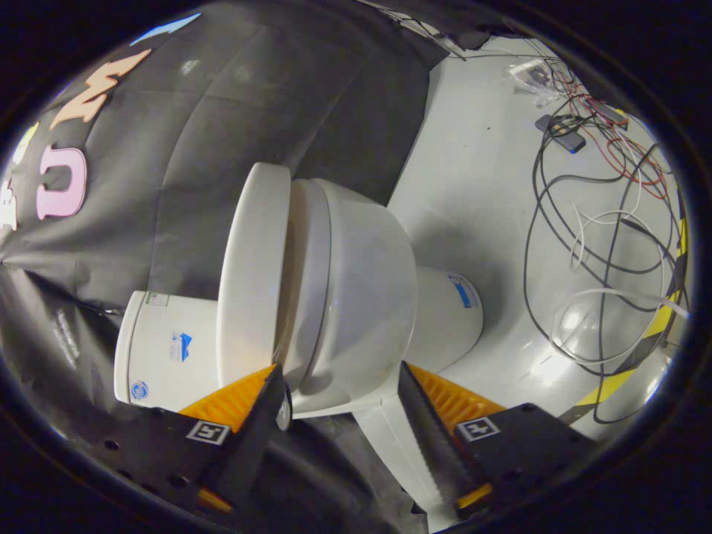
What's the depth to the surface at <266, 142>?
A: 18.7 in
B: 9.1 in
A
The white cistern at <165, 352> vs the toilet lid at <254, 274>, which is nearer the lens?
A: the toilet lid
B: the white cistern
A
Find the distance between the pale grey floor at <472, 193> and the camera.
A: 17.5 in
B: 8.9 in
A
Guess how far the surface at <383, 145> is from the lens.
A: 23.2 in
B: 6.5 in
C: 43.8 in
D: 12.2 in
A
